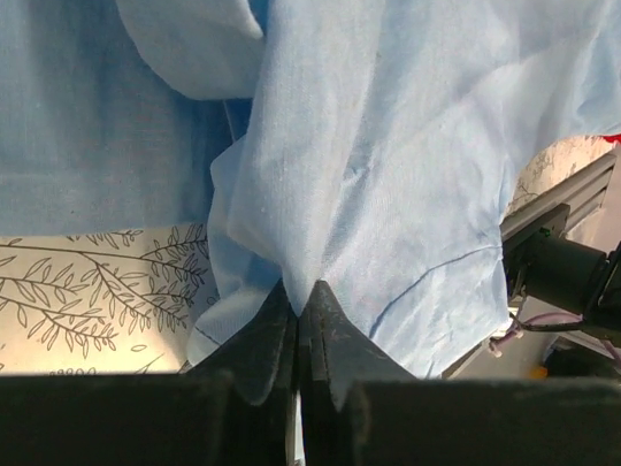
Q: Judging by depth only, is the spot at pixel (47, 143) nearer to the viewer than the spot at pixel (362, 276)?
Options: Yes | No
A: Yes
Q: checking depth order, the spot at pixel (41, 2) or the spot at pixel (591, 298) nearer the camera?
Options: the spot at pixel (591, 298) | the spot at pixel (41, 2)
A: the spot at pixel (41, 2)
Q: distance camera the spot at pixel (114, 311)
Options: 0.074 m | 0.034 m | 0.160 m | 0.350 m
A: 0.160 m
Q: Would you say the spot at pixel (87, 358) sits under 0.35 m away from the camera?
Options: Yes | No
A: Yes
